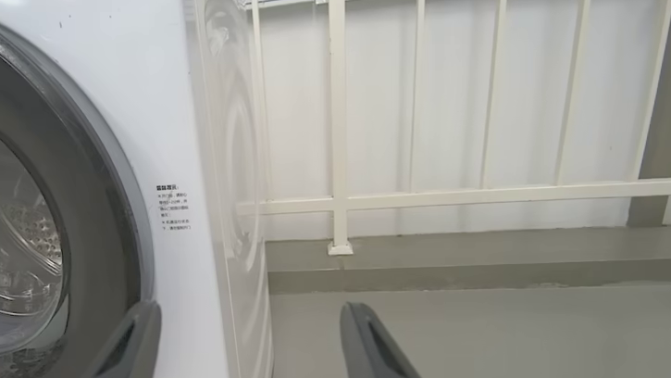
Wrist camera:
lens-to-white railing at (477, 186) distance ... 1.49 m
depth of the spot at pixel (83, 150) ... 0.37 m
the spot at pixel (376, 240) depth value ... 1.56 m
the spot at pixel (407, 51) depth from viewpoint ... 1.41 m
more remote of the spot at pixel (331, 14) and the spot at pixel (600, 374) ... the spot at pixel (331, 14)
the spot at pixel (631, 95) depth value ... 1.48 m
